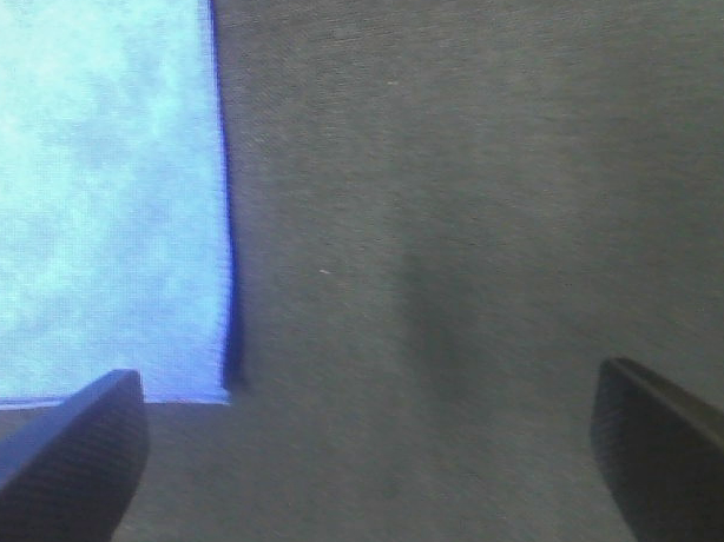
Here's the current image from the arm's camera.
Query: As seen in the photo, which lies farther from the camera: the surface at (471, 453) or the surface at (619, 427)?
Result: The surface at (471, 453)
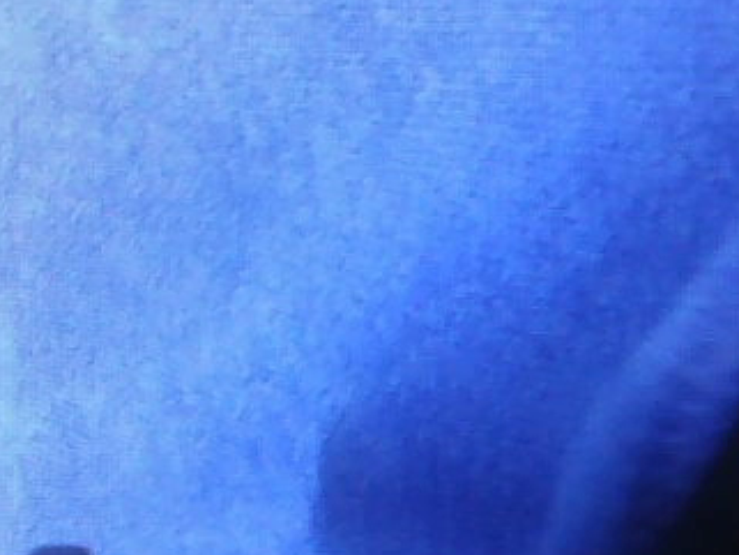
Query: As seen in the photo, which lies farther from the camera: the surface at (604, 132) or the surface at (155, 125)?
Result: The surface at (155, 125)
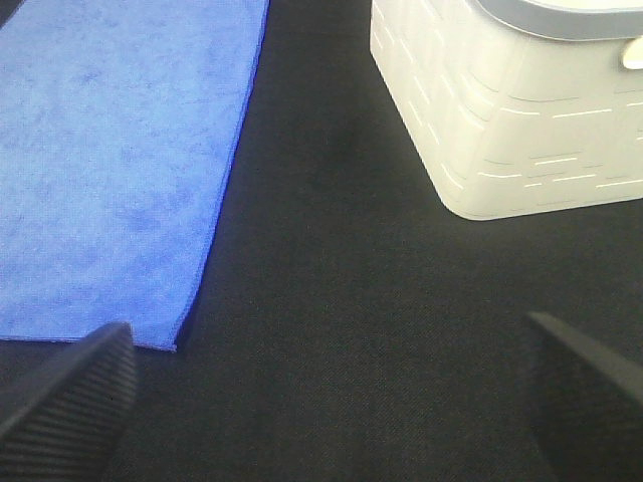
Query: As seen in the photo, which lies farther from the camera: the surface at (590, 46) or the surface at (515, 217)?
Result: The surface at (515, 217)
